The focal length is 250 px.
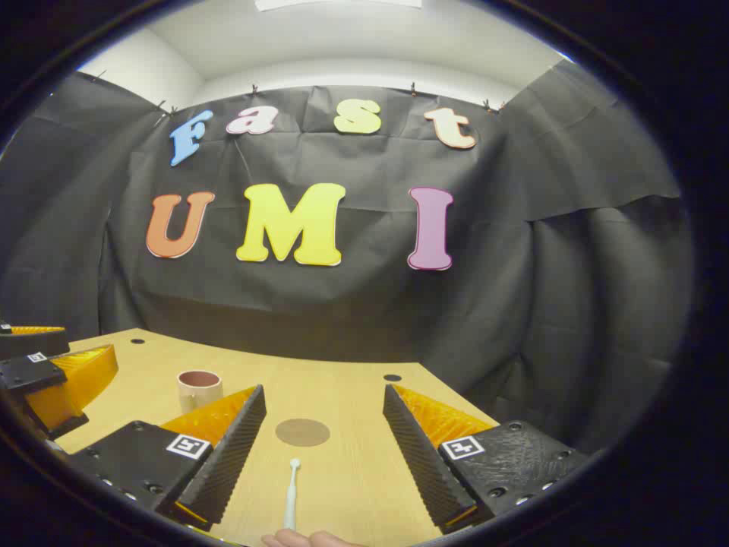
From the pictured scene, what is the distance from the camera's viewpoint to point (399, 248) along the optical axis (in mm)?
763

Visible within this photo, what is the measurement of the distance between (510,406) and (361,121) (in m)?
1.43

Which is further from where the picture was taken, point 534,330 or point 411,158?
point 411,158

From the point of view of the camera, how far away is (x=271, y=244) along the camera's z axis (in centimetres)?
73.9

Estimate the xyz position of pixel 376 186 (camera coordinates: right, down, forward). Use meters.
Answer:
(0.048, -0.342, 0.801)

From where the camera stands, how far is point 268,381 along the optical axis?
0.51 meters

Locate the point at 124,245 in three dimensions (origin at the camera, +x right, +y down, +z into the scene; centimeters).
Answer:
(-98.6, -15.0, 63.2)

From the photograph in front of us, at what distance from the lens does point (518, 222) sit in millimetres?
772

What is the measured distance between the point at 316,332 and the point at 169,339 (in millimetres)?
545

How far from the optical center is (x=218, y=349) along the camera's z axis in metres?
0.67

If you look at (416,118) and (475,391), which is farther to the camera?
(416,118)

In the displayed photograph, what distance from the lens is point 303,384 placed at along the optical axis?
52.6 cm

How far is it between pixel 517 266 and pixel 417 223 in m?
0.41

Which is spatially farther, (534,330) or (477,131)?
(477,131)

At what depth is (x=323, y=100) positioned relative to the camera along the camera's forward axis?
865 mm

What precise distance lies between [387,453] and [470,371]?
58.8 centimetres

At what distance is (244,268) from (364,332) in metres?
0.46

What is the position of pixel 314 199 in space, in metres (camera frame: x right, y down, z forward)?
(-0.161, -0.285, 0.777)

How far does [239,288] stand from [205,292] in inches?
5.10

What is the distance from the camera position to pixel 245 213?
2.429ft

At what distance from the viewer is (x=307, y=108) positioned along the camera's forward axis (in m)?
0.84
